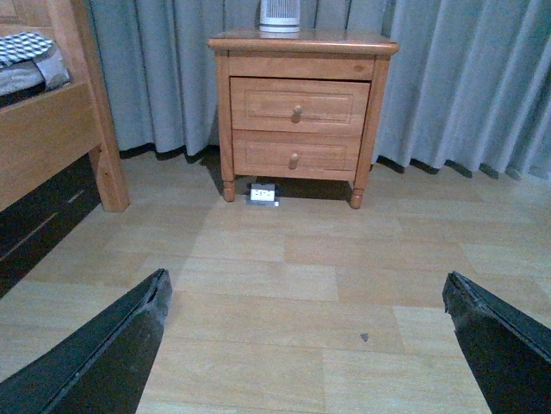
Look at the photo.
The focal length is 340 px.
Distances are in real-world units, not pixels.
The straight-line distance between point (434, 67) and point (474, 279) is 69.6 cm.
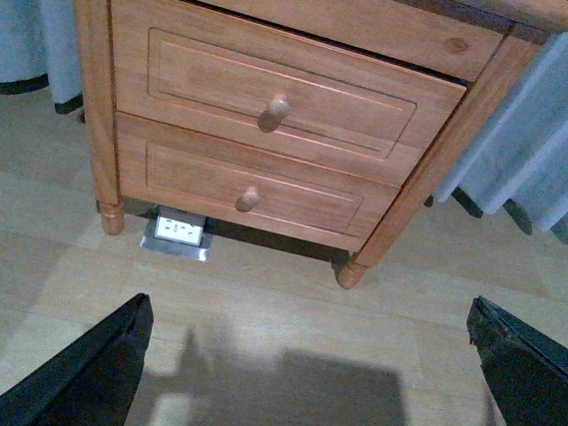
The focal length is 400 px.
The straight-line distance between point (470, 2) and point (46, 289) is 62.6 cm.
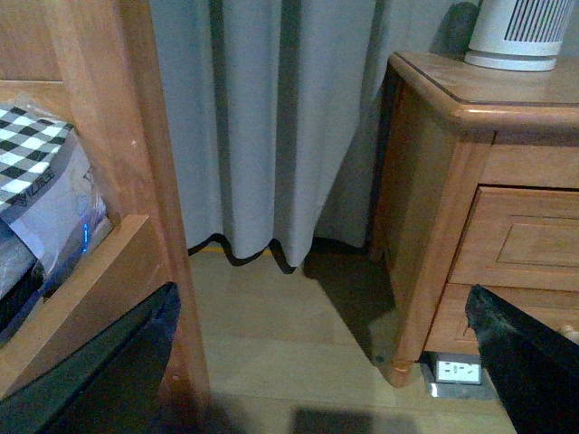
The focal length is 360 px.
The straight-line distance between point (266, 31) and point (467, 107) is 40.2 cm.
